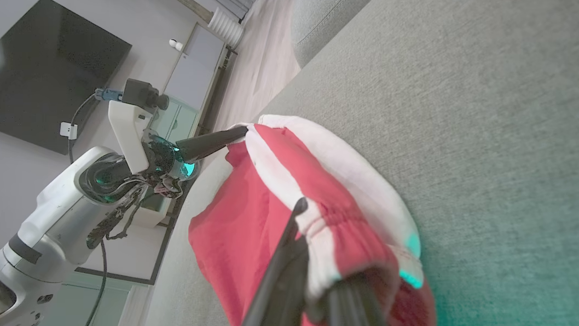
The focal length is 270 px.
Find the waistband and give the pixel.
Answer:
[340,227]

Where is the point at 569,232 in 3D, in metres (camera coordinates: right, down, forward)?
(0.090, 0.022, 0.075)

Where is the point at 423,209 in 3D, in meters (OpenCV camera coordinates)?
(0.063, 0.022, 0.120)

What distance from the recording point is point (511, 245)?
87 mm

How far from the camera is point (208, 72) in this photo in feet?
9.043

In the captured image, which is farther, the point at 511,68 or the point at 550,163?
the point at 511,68

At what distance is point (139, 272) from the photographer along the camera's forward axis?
208.6 cm

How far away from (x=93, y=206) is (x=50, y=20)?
288.4 centimetres

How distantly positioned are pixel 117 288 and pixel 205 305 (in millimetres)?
2908

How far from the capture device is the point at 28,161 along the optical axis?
1930 mm

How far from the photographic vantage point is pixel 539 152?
9.1cm

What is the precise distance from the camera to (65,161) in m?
2.052

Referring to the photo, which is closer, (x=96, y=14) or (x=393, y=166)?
(x=393, y=166)

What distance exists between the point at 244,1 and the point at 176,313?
13.616 ft

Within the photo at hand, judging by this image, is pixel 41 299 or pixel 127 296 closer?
pixel 41 299

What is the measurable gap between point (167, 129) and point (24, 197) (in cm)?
101.6

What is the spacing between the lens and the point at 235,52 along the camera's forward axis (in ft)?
10.723

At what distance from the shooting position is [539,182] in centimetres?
8.7
